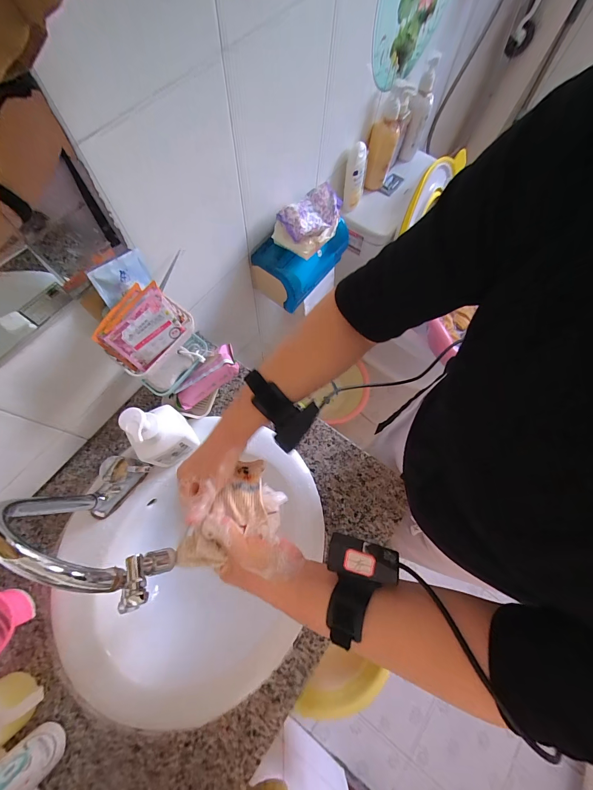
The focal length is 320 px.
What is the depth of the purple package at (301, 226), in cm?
67.4
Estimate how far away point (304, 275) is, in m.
0.715
